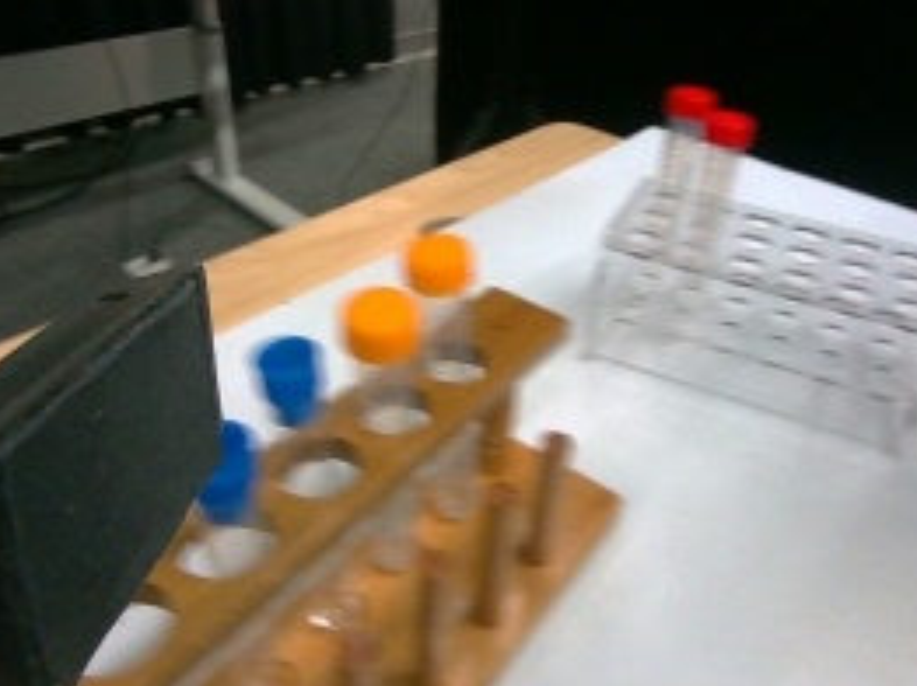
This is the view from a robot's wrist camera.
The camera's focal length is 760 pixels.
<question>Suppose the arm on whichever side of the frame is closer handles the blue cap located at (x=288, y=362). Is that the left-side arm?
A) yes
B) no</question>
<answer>A) yes</answer>
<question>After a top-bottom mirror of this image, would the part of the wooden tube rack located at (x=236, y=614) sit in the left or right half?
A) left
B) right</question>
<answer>A) left</answer>
